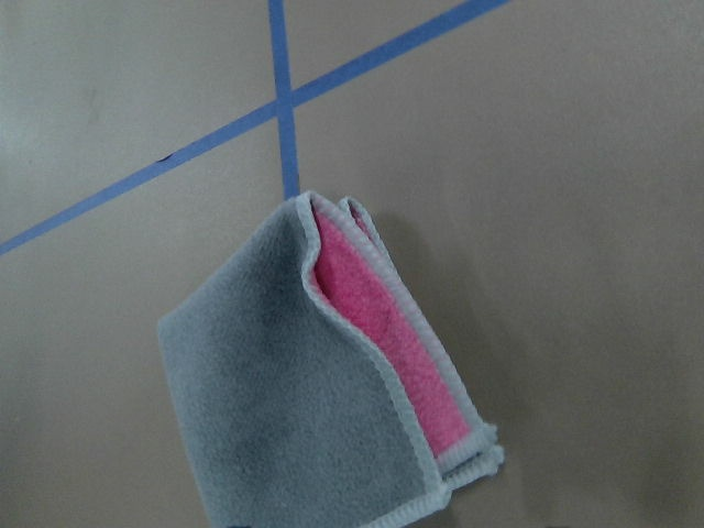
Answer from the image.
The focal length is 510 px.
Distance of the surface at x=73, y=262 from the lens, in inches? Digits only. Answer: 13.9
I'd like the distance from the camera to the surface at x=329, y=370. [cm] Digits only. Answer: 20.4
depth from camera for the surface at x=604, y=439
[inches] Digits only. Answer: 6.4
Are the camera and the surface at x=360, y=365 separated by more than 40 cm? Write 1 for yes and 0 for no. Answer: 0
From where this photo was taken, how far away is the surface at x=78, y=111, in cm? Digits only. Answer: 38.5
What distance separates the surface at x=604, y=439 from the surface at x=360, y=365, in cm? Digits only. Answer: 8.7
